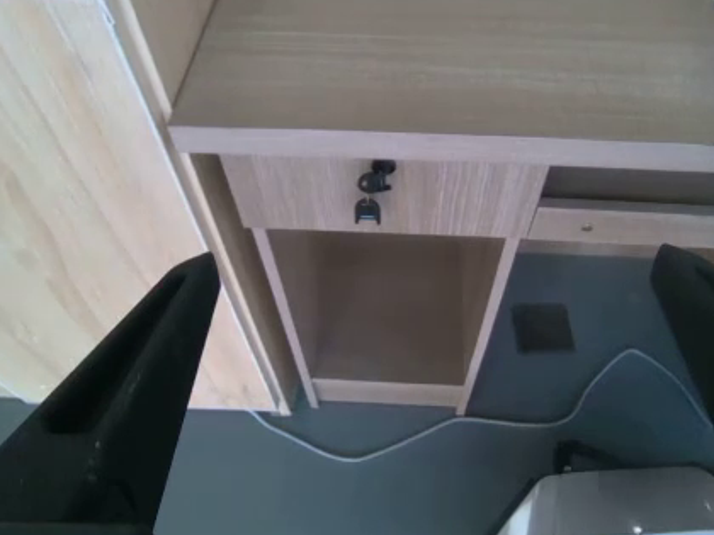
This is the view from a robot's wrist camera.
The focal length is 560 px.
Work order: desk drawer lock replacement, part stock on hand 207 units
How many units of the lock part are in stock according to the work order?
The work order lists 207 units in stock.
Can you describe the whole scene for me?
A light wood-grain desk stands on a dark bluish-grey floor beside a pale wooden panel, with a key in its drawer and an empty open compartment below. A light-coloured cable curves across the floor, and a grey and white object sits at the lower right. Black gripper fingers reach in from both sides.
What is the direct line distance between the drawer at [386, 199] and the point at [468, 116] (cm)?
10.4 centimetres
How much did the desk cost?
Can't tell from the photo.
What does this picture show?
It shows a wooden desk seen from above, with a key hanging from its drawer, an open compartment underneath and black gripper fingers at the edges of the view.
Can you tell how far the drawer at [386, 199] is from the camera (cm)?
49.5 centimetres
Which is nearer to us in this shot, the point at [468, 116] or the point at [708, 449]?
the point at [468, 116]
